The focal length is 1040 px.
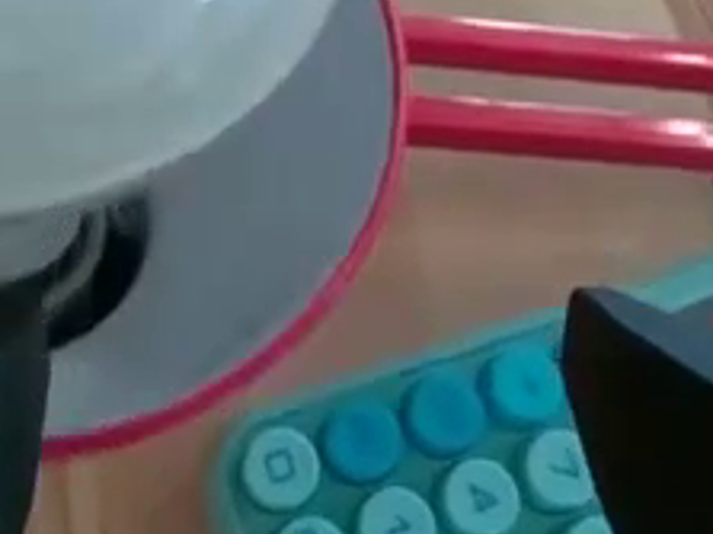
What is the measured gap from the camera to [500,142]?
260mm

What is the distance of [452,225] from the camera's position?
28.2cm

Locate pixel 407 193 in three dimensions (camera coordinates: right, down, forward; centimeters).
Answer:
(1.3, -2.0, 28.4)

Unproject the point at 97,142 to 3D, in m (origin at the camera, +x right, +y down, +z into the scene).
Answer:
(-0.028, -0.013, 0.108)

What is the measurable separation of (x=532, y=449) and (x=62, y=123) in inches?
6.33

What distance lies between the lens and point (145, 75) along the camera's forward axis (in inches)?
4.31

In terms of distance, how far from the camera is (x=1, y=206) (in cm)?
10.5

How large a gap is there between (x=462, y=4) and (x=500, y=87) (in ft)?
0.096

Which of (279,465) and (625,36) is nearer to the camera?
(279,465)

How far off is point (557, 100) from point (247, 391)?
0.397 feet

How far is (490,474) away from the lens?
0.782ft

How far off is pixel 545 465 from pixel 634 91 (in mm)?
119

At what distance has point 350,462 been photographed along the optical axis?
0.236 metres

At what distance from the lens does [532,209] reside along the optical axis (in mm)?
286

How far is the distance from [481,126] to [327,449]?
0.085 m

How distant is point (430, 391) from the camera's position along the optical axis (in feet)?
0.799

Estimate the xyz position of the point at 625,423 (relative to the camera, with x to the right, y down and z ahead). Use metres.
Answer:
(0.025, 0.014, 0.102)

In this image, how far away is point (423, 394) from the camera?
0.243m
